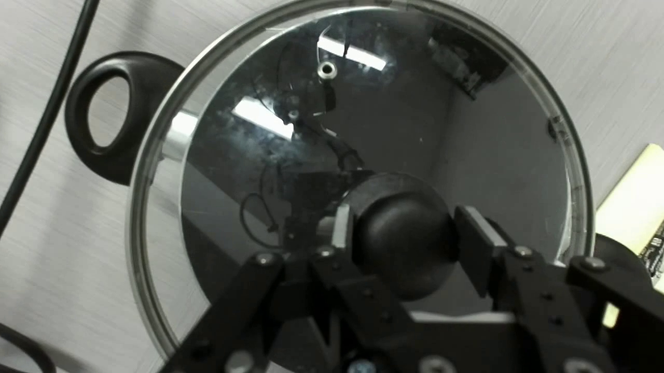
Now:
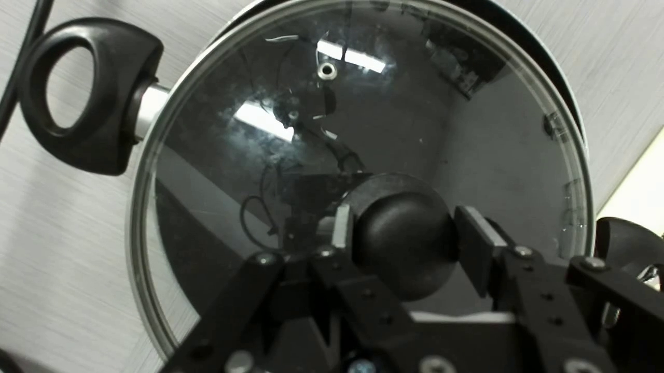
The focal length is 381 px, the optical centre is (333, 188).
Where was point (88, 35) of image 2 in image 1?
[126, 68]
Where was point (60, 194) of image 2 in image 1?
[88, 199]
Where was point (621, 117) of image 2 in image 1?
[607, 137]
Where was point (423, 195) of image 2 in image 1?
moved
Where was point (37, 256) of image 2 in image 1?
[66, 255]
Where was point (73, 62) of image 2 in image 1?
hidden
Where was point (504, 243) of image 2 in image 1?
on the gripper
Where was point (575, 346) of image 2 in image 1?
on the gripper
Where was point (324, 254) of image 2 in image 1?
on the gripper
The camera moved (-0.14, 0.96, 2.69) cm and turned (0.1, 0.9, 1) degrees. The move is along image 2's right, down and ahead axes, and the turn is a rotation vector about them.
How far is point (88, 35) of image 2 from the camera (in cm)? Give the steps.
Match in image 1: (126, 68)
Lens distortion: small
Without the rotation = (126, 68) rotated by (-0.1, -0.9, -1) degrees = (116, 71)
Shift in y = 71 - 35 = 36 px
Pixels from centre = 71 - 188 = -117 px
Depth = (focal length · move down - pixels from centre · move ahead) / shift = (381 · 0.96 - (-117) · 2.69) / 36 = (365.76 - (-314.73)) / 36 = 680.49 / 36 = 18.9 cm
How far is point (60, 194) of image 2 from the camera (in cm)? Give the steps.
Match in image 1: (88, 199)
Lens distortion: small
Without the rotation = (88, 199) rotated by (-0.1, -0.9, -1) degrees = (80, 204)
Shift in x = 80 - 60 = 20 px
Pixels from centre = 80 - 333 = -253 px
Depth = (focal length · move right - pixels from centre · move ahead) / shift = (381 · (-0.14) - (-253) · 2.69) / 20 = (-53.34 - (-680.57)) / 20 = 627.23 / 20 = 31.4 cm
